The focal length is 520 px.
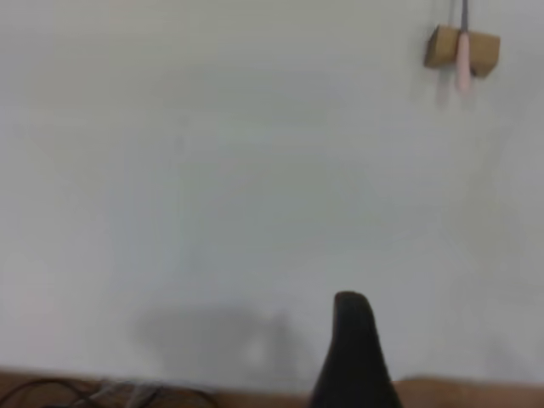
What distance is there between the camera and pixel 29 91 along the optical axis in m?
0.506

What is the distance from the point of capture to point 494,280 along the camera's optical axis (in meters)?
0.474

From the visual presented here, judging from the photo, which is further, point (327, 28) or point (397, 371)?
point (327, 28)

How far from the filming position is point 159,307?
0.463m

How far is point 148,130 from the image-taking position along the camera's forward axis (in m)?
0.500

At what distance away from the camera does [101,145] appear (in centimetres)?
49.5

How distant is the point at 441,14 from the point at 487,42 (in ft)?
0.219

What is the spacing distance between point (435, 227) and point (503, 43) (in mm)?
205

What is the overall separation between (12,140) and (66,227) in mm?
101

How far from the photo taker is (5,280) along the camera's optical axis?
46.5 centimetres

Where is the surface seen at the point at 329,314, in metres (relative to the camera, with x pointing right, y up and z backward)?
(0.046, -0.093, -0.465)

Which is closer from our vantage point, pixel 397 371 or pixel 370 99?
pixel 397 371

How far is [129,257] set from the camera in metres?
0.472

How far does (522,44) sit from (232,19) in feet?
0.960

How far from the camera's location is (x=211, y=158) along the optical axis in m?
0.495

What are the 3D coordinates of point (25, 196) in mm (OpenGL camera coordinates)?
(-232, 13, -482)

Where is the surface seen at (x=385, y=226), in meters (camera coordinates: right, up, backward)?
(0.100, -0.015, -0.484)

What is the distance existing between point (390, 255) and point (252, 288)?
130 millimetres

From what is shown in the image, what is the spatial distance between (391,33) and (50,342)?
17.08 inches

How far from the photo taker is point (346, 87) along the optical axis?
1.688 ft
